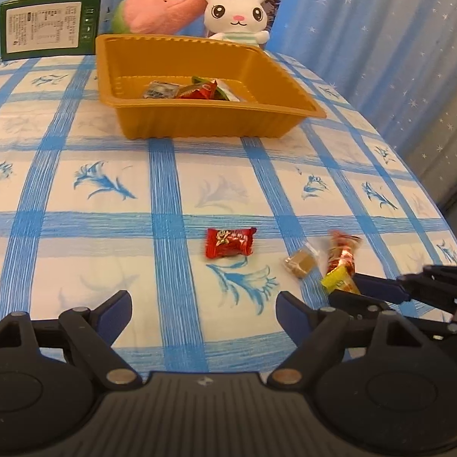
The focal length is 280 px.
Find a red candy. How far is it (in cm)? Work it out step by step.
Position in the image: (230, 242)
Edge pixels: (205, 244), (253, 242)
Apparent span = sqrt((253 - 205)^2 + (244 - 242)^2) = 48 px
Actual span ≈ 3.8 cm
Depth = focal length * actual span / apparent span = 280 * 3.8 / 48 = 22.2 cm
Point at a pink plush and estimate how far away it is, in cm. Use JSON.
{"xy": [158, 9], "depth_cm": 43.2}
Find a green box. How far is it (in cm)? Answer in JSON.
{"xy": [47, 25], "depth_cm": 35.4}
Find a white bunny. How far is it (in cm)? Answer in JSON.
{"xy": [236, 14], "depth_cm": 41.2}
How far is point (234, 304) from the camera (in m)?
0.20
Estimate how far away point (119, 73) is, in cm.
36.5
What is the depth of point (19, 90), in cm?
31.5
